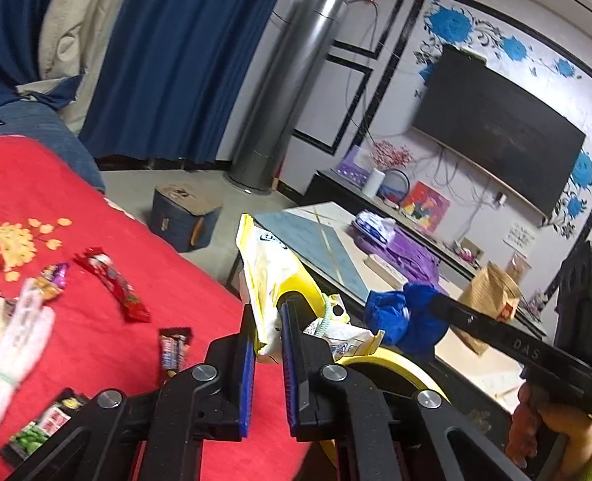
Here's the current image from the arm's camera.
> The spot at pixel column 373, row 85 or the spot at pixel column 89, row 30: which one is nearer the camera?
spot at pixel column 89, row 30
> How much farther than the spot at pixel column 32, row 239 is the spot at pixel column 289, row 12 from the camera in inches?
69.3
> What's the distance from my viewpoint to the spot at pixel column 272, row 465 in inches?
7.5
